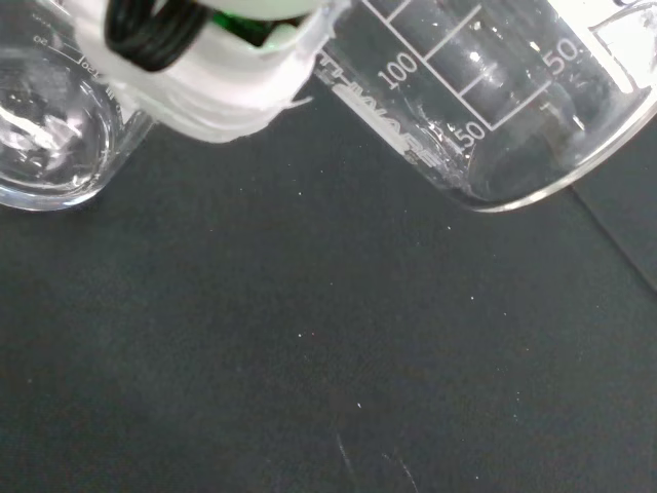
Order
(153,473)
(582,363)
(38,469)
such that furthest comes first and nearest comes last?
(582,363) → (153,473) → (38,469)

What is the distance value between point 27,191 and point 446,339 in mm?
215

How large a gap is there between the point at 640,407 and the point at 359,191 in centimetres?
26.7

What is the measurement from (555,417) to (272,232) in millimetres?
210

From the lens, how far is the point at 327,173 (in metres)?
0.329

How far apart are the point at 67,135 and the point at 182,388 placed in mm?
103

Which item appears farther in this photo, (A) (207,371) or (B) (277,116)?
(B) (277,116)

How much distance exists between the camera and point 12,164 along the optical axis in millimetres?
220

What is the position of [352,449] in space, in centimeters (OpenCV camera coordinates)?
(0.9, 8.6, 26.7)

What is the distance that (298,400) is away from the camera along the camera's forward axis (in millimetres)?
260

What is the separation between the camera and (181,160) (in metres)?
0.270

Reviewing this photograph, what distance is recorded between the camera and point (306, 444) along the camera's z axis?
0.253m

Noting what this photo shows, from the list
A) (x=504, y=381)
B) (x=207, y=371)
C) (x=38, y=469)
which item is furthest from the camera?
(x=504, y=381)

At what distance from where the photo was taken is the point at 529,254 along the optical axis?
16.90 inches

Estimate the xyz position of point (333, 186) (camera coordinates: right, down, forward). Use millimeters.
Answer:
(1, -32, 328)

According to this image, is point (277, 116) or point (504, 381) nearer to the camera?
point (277, 116)

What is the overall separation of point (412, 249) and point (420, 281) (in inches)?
0.77

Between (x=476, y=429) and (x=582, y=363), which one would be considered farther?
(x=582, y=363)

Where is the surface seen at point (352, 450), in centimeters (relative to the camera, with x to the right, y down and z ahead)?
(0.9, 8.6, 26.7)

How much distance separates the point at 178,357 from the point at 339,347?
8.0cm

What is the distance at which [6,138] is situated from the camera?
221 millimetres

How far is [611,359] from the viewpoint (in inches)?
17.44

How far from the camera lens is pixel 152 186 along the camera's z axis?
0.256m
